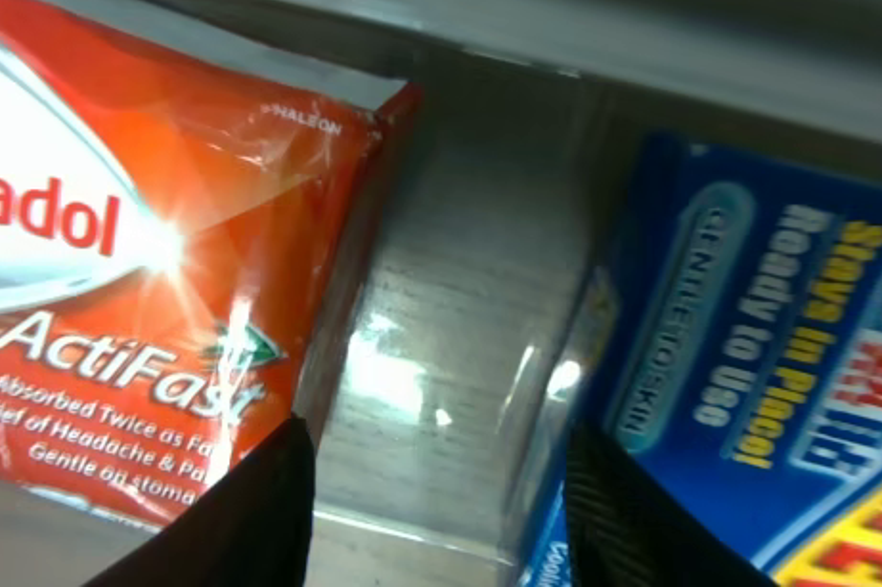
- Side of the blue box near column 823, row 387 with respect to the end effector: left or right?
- Right, that's it.
